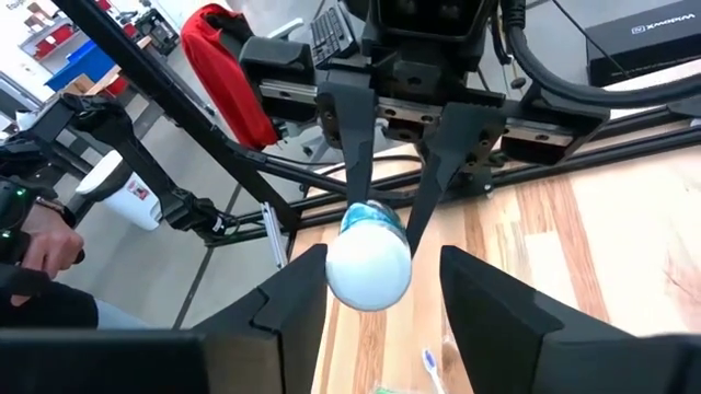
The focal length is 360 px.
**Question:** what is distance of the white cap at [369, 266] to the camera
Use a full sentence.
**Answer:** The photo places the white cap at [369, 266] at a depth of 3.6 inches.

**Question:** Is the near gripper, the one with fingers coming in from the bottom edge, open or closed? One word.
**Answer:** Open

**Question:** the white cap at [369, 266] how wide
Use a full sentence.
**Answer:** To grasp the white cap at [369, 266], the gripper must open about 0.9 inches.

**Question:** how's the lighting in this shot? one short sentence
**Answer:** It's brightly lit, with the tabletop looking washed out toward the right.

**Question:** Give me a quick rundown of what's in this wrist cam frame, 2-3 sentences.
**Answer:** A second black gripper is holding a small container with a rounded white end and a blue patterned side above a wood-patterned tabletop. This camera's own black fingers reach in from the bottom edge, and a toothbrush lies on the table. In the background there's a red garment, a white bucket, a black robot arm and a person's hand at the left.

